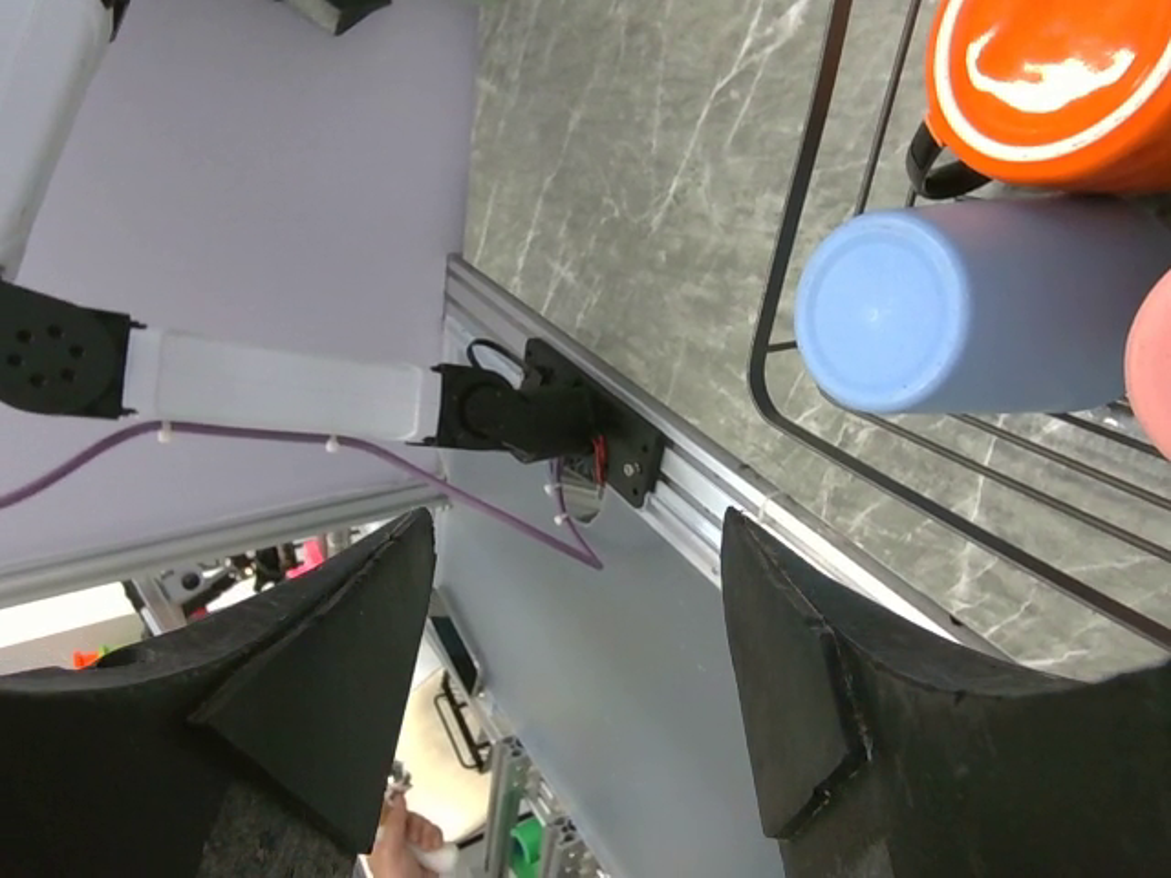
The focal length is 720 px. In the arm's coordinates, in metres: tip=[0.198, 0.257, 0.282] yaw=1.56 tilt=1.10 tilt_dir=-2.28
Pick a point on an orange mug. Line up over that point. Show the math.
Orange mug: pixel (1062, 83)
Where the gripper would land: (1016, 415)
Error right in the picture ≈ 0.007 m
Error up in the picture ≈ 0.101 m
Picture right, in the arm's axes = (cos(yaw), sin(yaw)) = (cos(1.56), sin(1.56)) = (0.011, 1.000)
Picture up, in the arm's axes = (-sin(yaw), cos(yaw)) = (-1.000, 0.011)
Move = error right * picture right + error up * picture up = 0.007 * (0.011, 1.000) + 0.101 * (-1.000, 0.011) = (-0.101, 0.008) m
Goal = tip + move = (0.198, 0.257) + (-0.101, 0.008) = (0.097, 0.265) m
Length of the move = sqrt((-0.101)^2 + 0.008^2) = 0.101 m
Lined up before moving (within 0.02 m)? 0.101 >= 0.02, so no
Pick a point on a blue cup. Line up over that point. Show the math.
Blue cup: pixel (970, 339)
Where the gripper would land: (1016, 415)
Error right in the picture ≈ 0.012 m (measured in the arm's xy plane; from this camera angle, the point appears left of the landing spot)
Error up in the picture ≈ 0.031 m
Picture right, in the arm's axes = (cos(yaw), sin(yaw)) = (cos(1.56), sin(1.56)) = (0.011, 1.000)
Picture up, in the arm's axes = (-sin(yaw), cos(yaw)) = (-1.000, 0.011)
Move = error right * picture right + error up * picture up = 0.012 * (0.011, 1.000) + 0.031 * (-1.000, 0.011) = (-0.031, 0.012) m
Goal = tip + move = (0.198, 0.257) + (-0.031, 0.012) = (0.167, 0.269) m
Length of the move = sqrt((-0.031)^2 + 0.012^2) = 0.033 m
Lined up before moving (within 0.02 m)? 0.033 >= 0.02, so no
